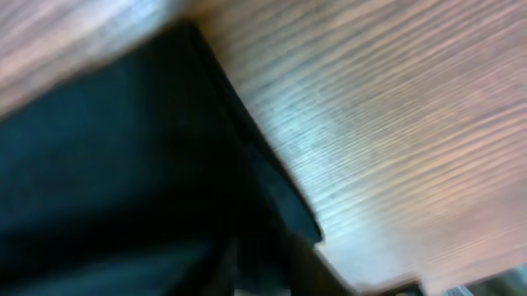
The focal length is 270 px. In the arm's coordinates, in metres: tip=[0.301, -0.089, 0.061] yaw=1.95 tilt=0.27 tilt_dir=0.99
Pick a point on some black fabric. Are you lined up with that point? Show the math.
Black fabric: at (146, 184)
Where the gripper would land: (242, 139)
Error right in the image ≈ -0.056 m
Error up in the image ≈ -0.024 m
Image right, in the arm's axes = (cos(yaw), sin(yaw)) = (cos(1.95), sin(1.95)) = (-0.370, 0.929)
Image up, in the arm's axes = (-sin(yaw), cos(yaw)) = (-0.929, -0.370)
Move = error right × image right + error up × image up = -0.056 × (-0.370, 0.929) + (-0.024) × (-0.929, -0.370) = (0.043, -0.043) m
Target = tip + move = (0.301, -0.089) + (0.043, -0.043) = (0.344, -0.132) m
Distance to move = √(0.043² + (-0.043)²) = 0.061 m
Lined up (within 0.02 m)? 0.061 ≥ 0.02, so no
